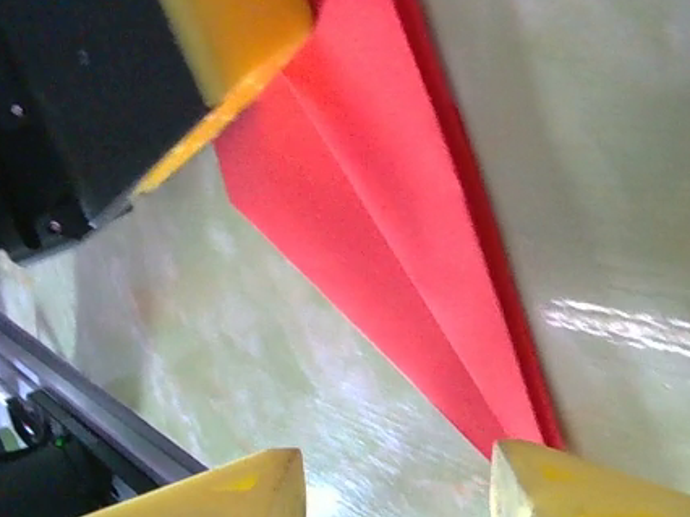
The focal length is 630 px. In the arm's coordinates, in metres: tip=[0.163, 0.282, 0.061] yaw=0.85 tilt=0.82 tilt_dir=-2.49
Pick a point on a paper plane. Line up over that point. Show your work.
Paper plane: at (381, 177)
Spot straight below the gripper: (576, 354)
Error right in the picture ≈ -0.050 m
Error up in the picture ≈ 0.031 m
Picture right, in the arm's axes = (cos(yaw), sin(yaw)) = (cos(0.85), sin(0.85)) = (0.660, 0.751)
Picture up, in the arm's axes = (-sin(yaw), cos(yaw)) = (-0.751, 0.660)
Move = error right · picture right + error up · picture up = -0.050 · (0.660, 0.751) + 0.031 · (-0.751, 0.660) = (-0.056, -0.017) m
Goal = tip + move = (0.163, 0.282) + (-0.056, -0.017) = (0.107, 0.265) m
Length of the move = √((-0.056)² + (-0.017)²) = 0.059 m
Lined up before moving (within 0.02 m)? 0.059 ≥ 0.02, so no
